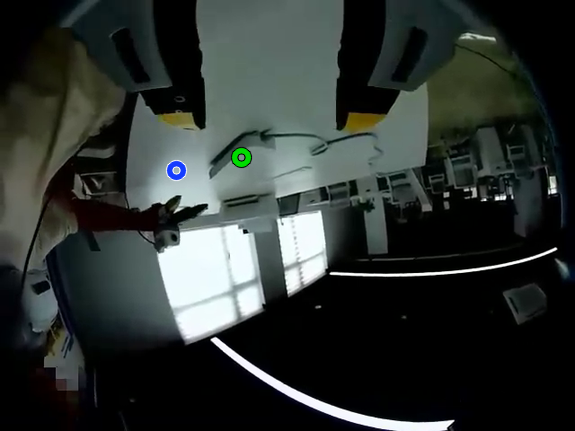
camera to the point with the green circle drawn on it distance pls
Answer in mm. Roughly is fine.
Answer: ~372 millimetres
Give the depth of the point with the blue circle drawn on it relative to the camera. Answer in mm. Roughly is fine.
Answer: ~450 millimetres
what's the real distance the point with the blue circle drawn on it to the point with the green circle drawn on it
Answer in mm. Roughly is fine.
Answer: ~211 millimetres
